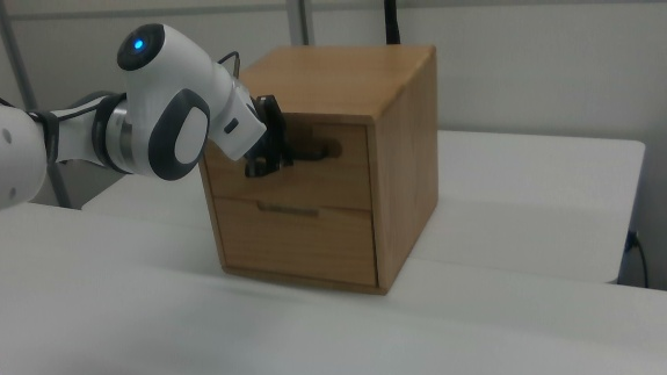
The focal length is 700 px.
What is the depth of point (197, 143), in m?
0.884
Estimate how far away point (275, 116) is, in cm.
108.8
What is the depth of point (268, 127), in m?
1.052
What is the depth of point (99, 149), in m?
0.901
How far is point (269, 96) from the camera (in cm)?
106.8
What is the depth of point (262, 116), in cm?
100.7
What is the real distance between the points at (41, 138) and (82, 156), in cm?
19.3
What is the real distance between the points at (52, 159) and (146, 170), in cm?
11.4
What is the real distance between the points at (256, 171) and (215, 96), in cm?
16.3
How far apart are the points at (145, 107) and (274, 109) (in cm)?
28.2
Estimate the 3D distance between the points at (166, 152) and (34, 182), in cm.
18.7
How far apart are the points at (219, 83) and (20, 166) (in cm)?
31.7
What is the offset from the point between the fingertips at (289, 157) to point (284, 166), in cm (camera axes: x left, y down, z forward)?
0.7, 1.9, -2.2
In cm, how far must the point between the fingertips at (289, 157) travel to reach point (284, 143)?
3.7
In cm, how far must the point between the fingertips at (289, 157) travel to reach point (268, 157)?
5.4
